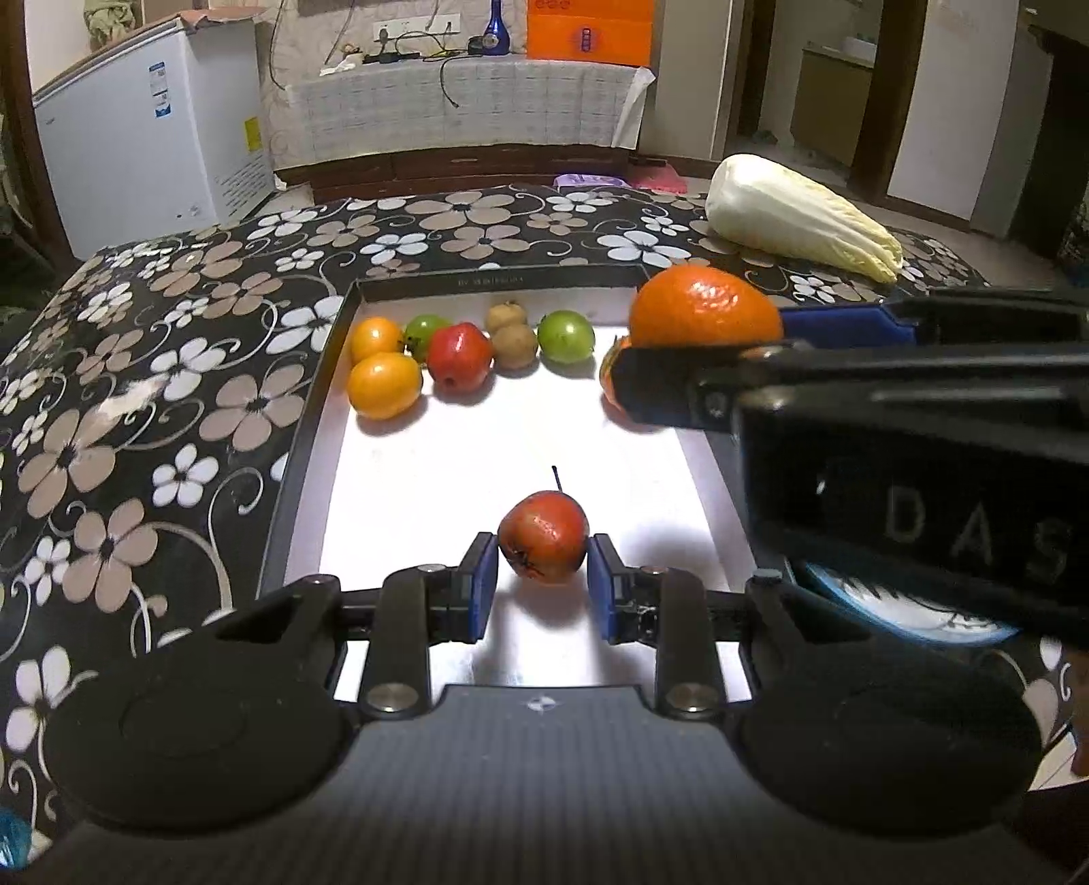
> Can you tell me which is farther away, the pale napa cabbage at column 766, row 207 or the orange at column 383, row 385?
The more distant is the pale napa cabbage.
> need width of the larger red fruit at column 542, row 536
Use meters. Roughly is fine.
0.03 m, roughly.
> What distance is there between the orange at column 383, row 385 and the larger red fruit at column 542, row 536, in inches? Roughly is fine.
It comes to 5 in.
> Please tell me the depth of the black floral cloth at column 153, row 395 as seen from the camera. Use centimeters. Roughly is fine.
The depth is 27 cm.
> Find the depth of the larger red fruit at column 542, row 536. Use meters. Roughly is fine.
Depth: 0.15 m.
